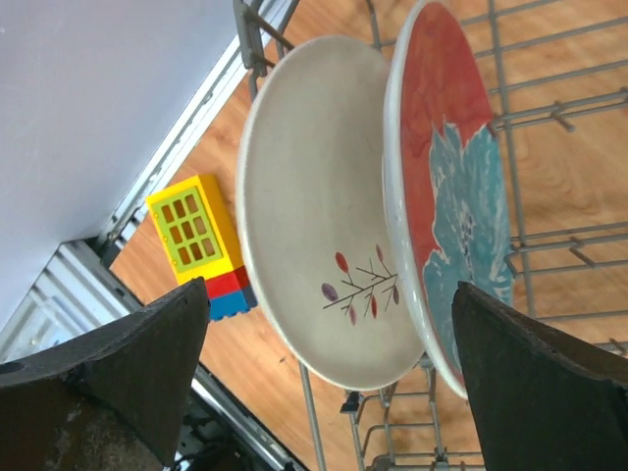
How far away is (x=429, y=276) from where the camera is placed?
0.171m

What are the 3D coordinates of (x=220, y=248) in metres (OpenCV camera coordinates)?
(-0.089, 0.013, 0.409)

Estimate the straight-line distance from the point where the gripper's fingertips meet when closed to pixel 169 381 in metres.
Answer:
0.060

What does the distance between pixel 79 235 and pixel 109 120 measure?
18.1 cm

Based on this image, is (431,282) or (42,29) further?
(42,29)

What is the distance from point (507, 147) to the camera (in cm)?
34.9

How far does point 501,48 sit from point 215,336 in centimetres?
38.9

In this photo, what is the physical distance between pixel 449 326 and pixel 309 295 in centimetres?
7.3

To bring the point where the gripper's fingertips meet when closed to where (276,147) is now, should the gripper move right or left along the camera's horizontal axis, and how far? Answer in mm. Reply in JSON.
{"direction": "left", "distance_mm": 24}

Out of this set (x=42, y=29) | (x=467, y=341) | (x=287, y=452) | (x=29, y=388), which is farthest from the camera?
(x=287, y=452)

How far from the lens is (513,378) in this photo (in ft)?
0.318

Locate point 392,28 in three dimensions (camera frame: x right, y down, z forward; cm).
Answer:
(6.8, -17.8, 36.3)

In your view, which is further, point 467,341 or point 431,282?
point 431,282

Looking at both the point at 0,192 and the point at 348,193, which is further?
the point at 0,192

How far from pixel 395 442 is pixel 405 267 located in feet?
1.086

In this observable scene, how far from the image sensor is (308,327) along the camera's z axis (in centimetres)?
21.6

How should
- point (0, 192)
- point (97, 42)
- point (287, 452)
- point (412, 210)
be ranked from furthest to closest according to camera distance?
point (287, 452) > point (0, 192) > point (97, 42) > point (412, 210)

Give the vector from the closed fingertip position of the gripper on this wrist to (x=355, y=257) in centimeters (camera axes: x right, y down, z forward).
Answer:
(1.9, -0.6, 10.1)

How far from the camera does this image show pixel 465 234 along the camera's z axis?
0.238 metres

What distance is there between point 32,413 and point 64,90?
13.84 inches

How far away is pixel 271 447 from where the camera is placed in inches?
18.57

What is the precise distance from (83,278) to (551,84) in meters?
0.520

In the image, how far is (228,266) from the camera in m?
0.410

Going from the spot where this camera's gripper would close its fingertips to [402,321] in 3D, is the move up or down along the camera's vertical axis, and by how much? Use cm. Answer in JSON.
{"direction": "down", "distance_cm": 3.8}

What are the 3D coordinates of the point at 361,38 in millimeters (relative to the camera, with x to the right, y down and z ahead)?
(42, -173, 371)

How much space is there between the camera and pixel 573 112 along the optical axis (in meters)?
0.332

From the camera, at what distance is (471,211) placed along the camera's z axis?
0.824ft
